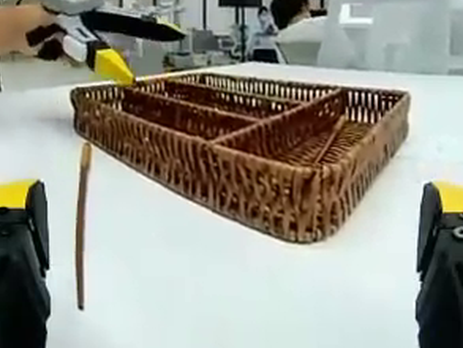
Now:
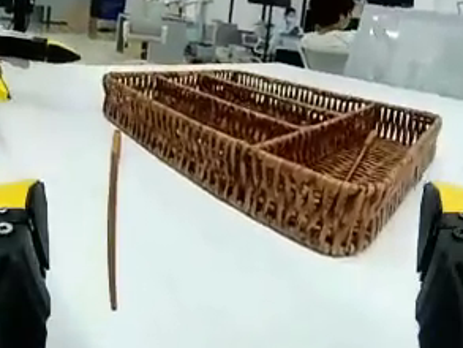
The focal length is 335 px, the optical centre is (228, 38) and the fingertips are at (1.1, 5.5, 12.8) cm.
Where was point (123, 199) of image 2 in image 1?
[92, 207]
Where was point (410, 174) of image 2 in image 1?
[378, 154]
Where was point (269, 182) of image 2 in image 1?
[227, 175]
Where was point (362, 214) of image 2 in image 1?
[323, 197]
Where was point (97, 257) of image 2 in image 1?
[65, 261]
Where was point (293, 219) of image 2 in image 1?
[255, 209]
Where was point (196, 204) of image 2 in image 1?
[164, 205]
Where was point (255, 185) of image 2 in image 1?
[215, 180]
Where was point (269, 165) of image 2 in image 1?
[225, 158]
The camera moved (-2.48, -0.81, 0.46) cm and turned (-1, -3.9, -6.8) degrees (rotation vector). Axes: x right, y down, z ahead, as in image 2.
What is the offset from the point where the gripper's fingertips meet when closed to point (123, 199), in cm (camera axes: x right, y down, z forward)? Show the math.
In image 1: (92, 207)
Lens distortion: too large to triangulate
Depth by eye ~ 22.2 cm
Right of the camera ~ -7.9 cm
Down from the camera ~ 12.2 cm
Offset = (right, down, depth) - fingertips = (-7.9, 12.2, 22.2) - (1.1, 5.5, 12.8) = (-9.0, 6.7, 9.4) cm
Would the fingertips close on that exact spot? no
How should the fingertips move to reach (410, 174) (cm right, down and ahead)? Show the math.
In image 1: (378, 154)
Lens distortion: too large to triangulate
Depth by eye ~ 22.8 cm
Right of the camera ~ 14.9 cm
Down from the camera ~ 11.2 cm
Offset = (right, down, depth) - fingertips = (14.9, 11.2, 22.8) - (1.1, 5.5, 12.8) = (13.8, 5.7, 10.0) cm
Would the fingertips close on that exact spot? no
